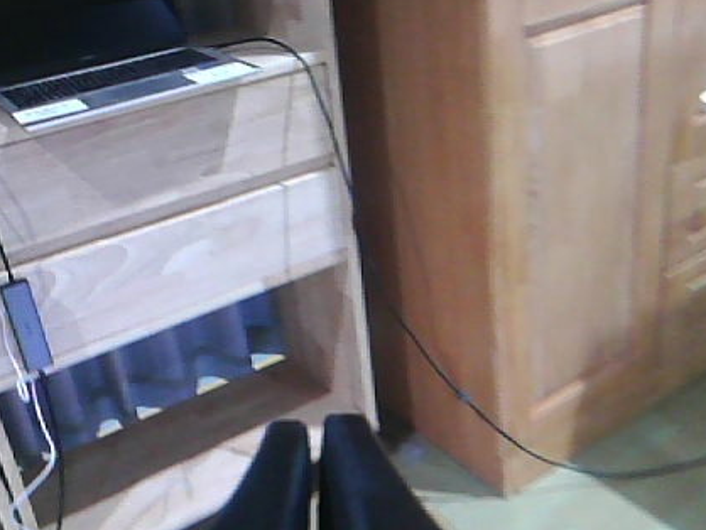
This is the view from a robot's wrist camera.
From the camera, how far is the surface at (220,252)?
The distance from the camera to the surface at (220,252) is 46.3 inches.
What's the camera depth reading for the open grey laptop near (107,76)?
The depth at the open grey laptop near (107,76) is 43.1 inches.
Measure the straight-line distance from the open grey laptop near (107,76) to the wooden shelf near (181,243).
The distance of the open grey laptop near (107,76) from the wooden shelf near (181,243) is about 9.5 inches.
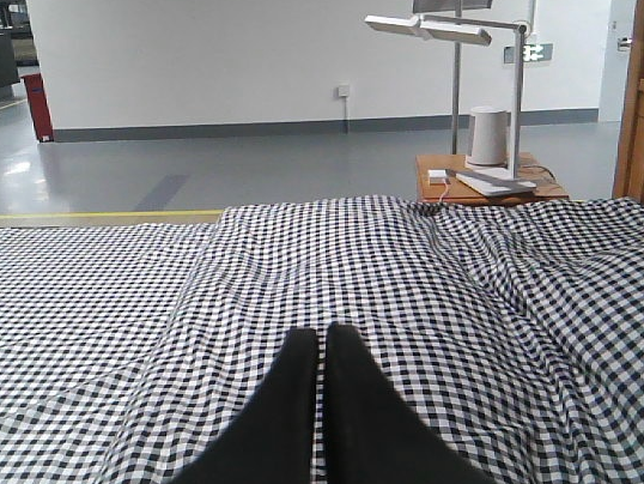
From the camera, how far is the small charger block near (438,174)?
The distance from the camera to the small charger block near (438,174) is 70.8 inches.
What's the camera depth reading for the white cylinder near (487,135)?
The depth at the white cylinder near (487,135) is 72.5 inches.
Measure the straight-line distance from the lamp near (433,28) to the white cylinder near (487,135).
The distance of the lamp near (433,28) from the white cylinder near (487,135) is about 21.5 inches.
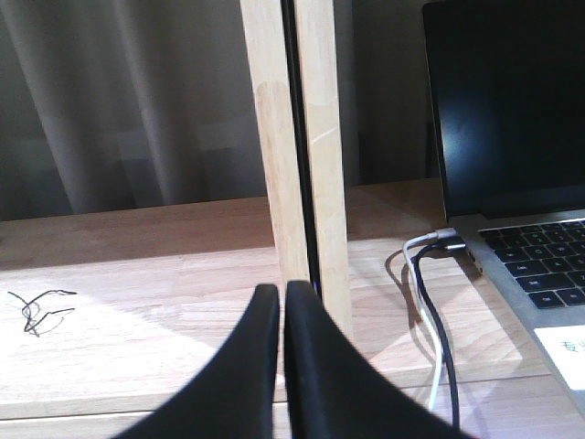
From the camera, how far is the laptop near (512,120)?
The distance from the camera to the laptop near (512,120) is 17.5 inches.
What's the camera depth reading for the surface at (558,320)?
The depth at the surface at (558,320) is 12.4 inches.
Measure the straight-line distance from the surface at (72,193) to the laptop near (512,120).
The distance of the surface at (72,193) from the laptop near (512,120) is about 21.8 inches.
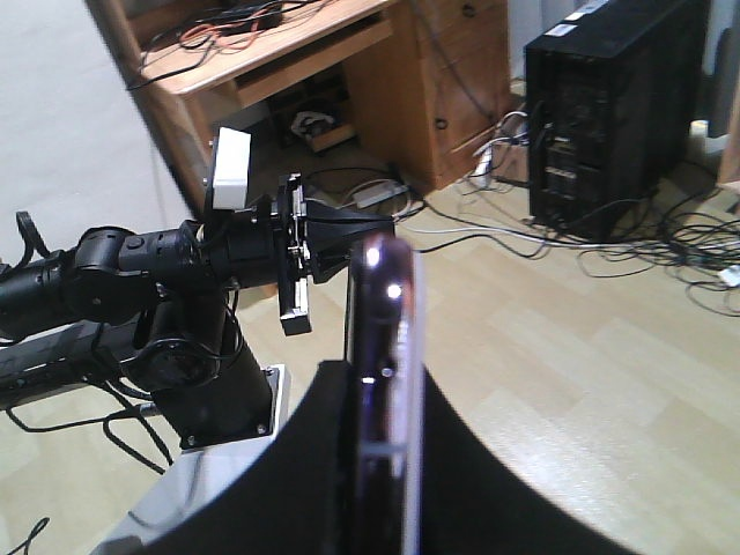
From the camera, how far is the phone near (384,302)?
The distance from the camera to the phone near (384,302) is 3.7 inches.
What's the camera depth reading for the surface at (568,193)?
The depth at the surface at (568,193) is 67.9 inches.
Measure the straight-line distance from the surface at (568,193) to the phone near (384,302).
The distance of the surface at (568,193) from the phone near (384,302) is about 68.8 inches.
